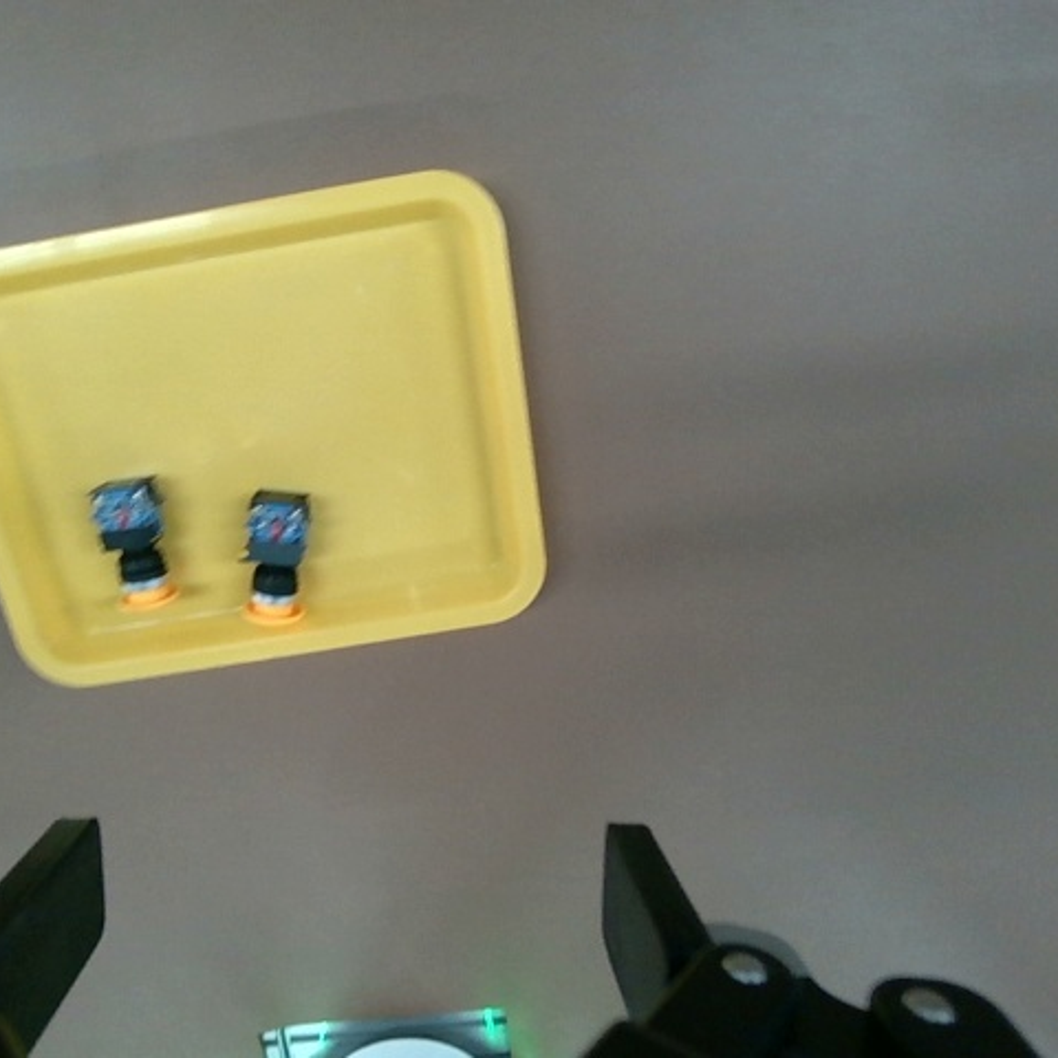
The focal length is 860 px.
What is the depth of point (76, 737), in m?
0.585
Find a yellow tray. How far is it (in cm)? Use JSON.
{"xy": [314, 342], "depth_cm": 50.2}
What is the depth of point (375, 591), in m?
0.554
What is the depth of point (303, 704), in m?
0.579
